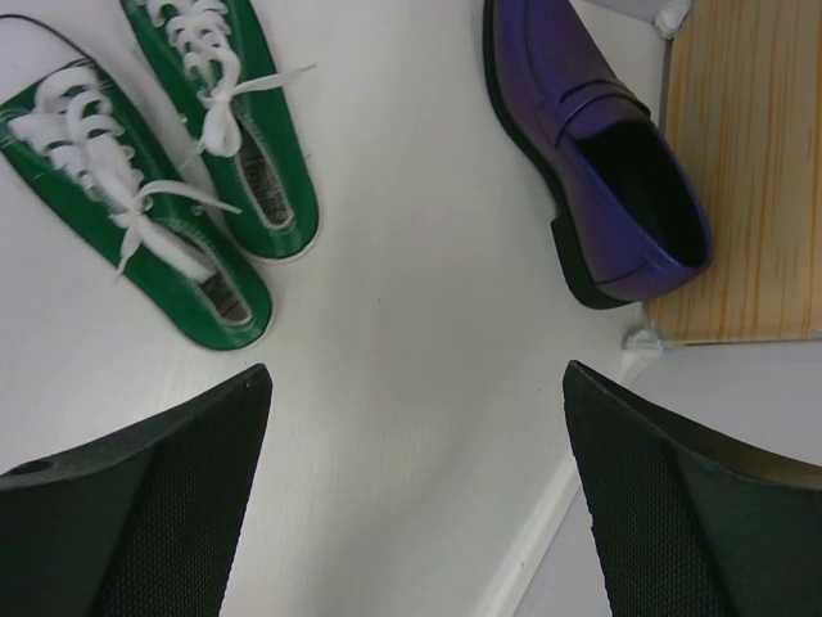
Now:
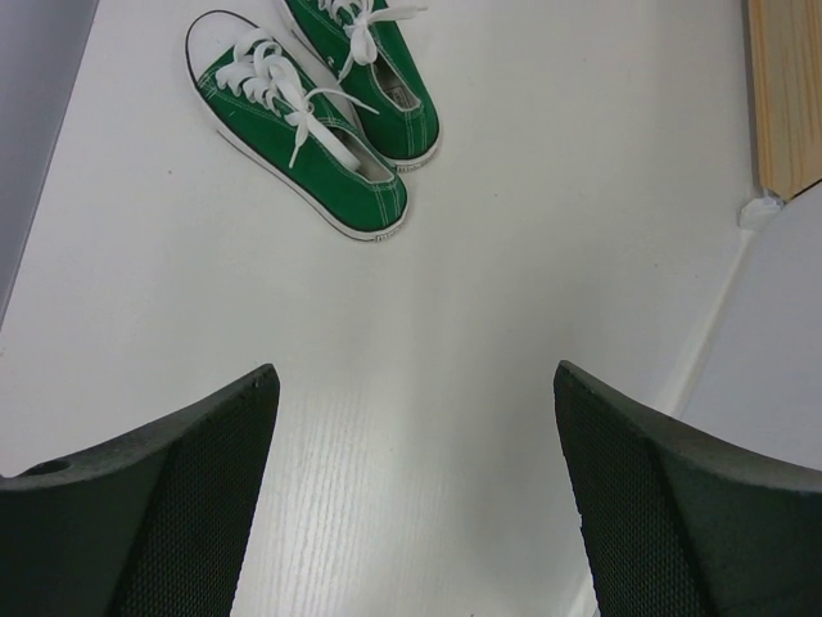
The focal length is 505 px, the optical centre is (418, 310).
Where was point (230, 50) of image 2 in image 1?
[33, 88]
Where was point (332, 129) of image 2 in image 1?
[175, 233]
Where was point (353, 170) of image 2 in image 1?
[202, 287]
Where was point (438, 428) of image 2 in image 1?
[291, 574]
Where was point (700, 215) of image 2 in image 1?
[589, 337]
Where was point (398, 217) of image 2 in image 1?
[259, 336]
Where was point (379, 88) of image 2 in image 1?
[244, 181]
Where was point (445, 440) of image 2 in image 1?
[297, 586]
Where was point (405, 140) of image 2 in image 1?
[273, 245]
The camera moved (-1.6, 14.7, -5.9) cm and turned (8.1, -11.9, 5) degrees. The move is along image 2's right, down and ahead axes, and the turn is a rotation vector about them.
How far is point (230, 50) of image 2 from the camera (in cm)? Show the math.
Match in image 1: (33, 88)
Lens distortion: small
Without the rotation = (33, 88) rotated by (-8.1, 11.9, -5) degrees = (178, 214)
Parallax in y = 214 − 50 = 164 px
Pixels from centre = 214 − 310 = -96 px
Depth = (focal length × move down − pixels from centre × move ahead) ÷ parallax = (505 × 14.7 − (-96) × (-5.9)) ÷ 164 = (7423.5 − 566.4) ÷ 164 = 6857.1 ÷ 164 = 41.8 cm
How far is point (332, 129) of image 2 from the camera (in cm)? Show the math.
Match in image 1: (175, 233)
Lens distortion: small
Without the rotation = (175, 233) rotated by (-8.1, 11.9, -5) degrees = (293, 323)
Parallax in y = 323 − 129 = 194 px
Pixels from centre = 323 − 310 = 13 px
Depth = (focal length × move down − pixels from centre × move ahead) ÷ parallax = (505 × 14.7 − 13 × (-5.9)) ÷ 194 = (7423.5 − (-76.7)) ÷ 194 = 7500.2 ÷ 194 = 38.7 cm
